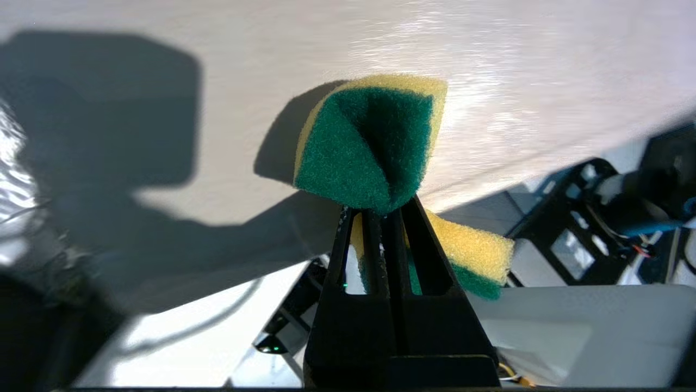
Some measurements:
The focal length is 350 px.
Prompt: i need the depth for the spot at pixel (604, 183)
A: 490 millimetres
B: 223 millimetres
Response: A: 490 millimetres

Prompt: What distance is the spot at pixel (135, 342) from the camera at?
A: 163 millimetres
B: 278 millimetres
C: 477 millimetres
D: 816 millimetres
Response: B: 278 millimetres

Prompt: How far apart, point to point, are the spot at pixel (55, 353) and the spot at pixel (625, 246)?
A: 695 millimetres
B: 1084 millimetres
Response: A: 695 millimetres

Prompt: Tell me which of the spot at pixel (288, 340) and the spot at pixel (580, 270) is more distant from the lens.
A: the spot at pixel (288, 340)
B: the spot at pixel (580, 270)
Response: B: the spot at pixel (580, 270)

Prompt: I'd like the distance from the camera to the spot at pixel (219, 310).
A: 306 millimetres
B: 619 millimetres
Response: A: 306 millimetres

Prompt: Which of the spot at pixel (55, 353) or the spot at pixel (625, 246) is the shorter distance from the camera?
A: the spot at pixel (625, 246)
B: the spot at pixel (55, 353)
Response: B: the spot at pixel (55, 353)

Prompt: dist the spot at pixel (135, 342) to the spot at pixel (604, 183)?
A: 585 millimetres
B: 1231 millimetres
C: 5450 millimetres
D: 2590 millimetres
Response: A: 585 millimetres

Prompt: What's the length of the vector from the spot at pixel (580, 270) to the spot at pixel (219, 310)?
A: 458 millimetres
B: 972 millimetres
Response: A: 458 millimetres

